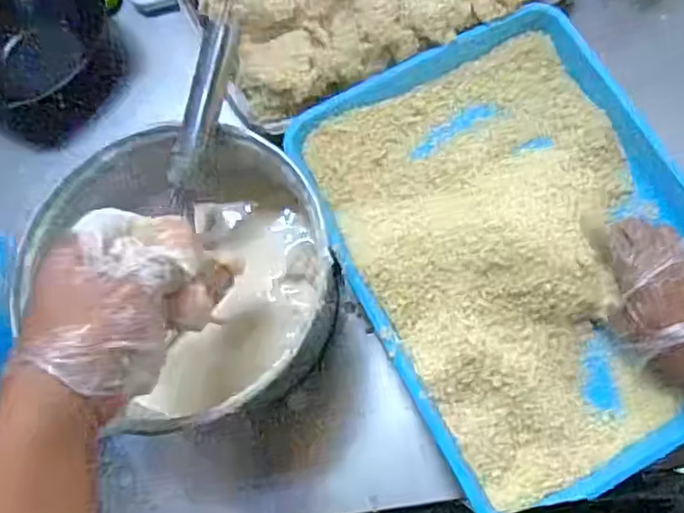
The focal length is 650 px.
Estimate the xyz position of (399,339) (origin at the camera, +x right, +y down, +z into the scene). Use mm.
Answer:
(50, 70, 554)

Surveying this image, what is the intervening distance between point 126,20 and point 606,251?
1.863 feet

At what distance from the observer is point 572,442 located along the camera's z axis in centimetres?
52.0

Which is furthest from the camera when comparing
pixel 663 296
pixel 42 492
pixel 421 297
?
pixel 421 297

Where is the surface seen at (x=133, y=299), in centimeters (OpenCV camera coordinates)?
(-11.5, 2.4, 38.9)

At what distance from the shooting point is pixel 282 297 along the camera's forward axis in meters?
0.577

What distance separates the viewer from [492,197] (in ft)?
1.867

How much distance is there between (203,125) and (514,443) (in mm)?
353

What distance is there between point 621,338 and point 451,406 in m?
0.157

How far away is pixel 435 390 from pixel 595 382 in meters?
0.138

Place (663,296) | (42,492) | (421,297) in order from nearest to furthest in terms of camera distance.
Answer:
1. (42,492)
2. (663,296)
3. (421,297)

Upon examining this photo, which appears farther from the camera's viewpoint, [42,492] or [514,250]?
[514,250]

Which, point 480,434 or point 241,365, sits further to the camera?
point 241,365

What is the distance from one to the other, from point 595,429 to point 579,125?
0.922 ft

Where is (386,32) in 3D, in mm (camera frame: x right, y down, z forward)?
(43, -213, 614)

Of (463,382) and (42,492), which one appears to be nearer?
(42,492)

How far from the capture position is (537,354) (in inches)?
21.19

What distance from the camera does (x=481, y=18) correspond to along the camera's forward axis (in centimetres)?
60.8

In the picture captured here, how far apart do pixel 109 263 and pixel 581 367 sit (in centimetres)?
37.6

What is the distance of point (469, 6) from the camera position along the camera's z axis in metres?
0.601

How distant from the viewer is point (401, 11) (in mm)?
606

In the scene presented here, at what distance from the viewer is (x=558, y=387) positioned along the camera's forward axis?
53.4 cm

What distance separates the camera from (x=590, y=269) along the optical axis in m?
0.531
